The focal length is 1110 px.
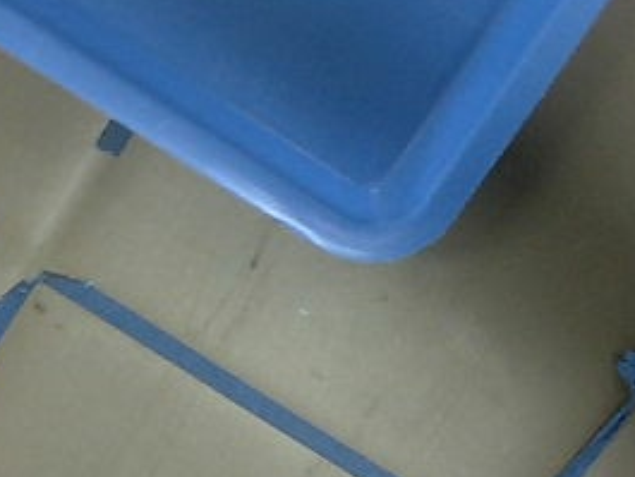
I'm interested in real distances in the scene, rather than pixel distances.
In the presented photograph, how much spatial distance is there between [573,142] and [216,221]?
0.483ft

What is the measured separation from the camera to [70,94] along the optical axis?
1.428 ft

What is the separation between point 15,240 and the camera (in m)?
0.451

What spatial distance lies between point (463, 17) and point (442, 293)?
113 millimetres

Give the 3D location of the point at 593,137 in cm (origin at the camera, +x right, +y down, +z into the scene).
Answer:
(11.0, -4.0, 44.5)

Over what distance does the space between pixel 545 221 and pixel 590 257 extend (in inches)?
0.99

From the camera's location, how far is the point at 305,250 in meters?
0.455

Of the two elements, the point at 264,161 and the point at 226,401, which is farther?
the point at 226,401

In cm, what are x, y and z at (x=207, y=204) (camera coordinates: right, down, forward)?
(-4.5, -1.4, 44.9)

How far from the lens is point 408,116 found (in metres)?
0.439

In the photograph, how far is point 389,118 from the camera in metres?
0.439

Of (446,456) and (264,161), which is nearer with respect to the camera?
(264,161)

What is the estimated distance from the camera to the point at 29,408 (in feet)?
1.549

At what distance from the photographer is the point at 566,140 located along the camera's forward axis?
1.458ft

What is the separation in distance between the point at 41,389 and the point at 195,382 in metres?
0.065

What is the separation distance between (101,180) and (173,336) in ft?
0.236

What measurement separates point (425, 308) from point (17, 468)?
0.188 metres

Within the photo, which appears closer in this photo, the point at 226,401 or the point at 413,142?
the point at 413,142

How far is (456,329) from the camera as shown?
466mm

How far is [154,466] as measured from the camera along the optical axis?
18.92 inches

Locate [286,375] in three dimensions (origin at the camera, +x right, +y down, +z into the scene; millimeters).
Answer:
(-13, 58, 470)
